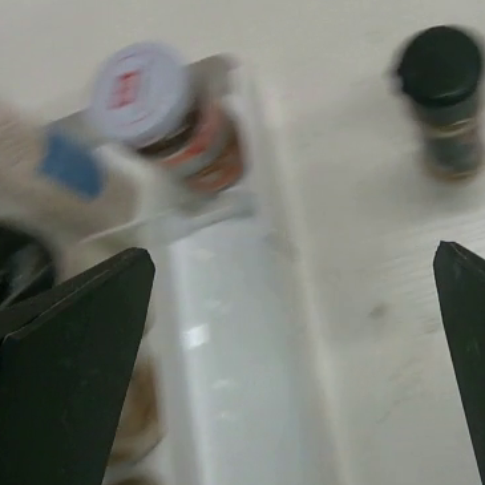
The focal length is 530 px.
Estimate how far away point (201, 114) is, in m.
0.287
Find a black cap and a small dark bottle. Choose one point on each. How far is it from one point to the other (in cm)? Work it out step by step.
Black cap: pixel (441, 65), depth ≈ 22.7 cm
Small dark bottle: pixel (1, 265), depth ≈ 24.3 cm
Difference across the image ≈ 22.1 cm
Depth difference = 24.3 − 22.7 = 1.6 cm
Straight-line distance = √(difference across the image² + depth difference²) = √(22.1² + 1.6²) = 22.2 cm
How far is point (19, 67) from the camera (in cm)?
48.1
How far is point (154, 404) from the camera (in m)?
0.296
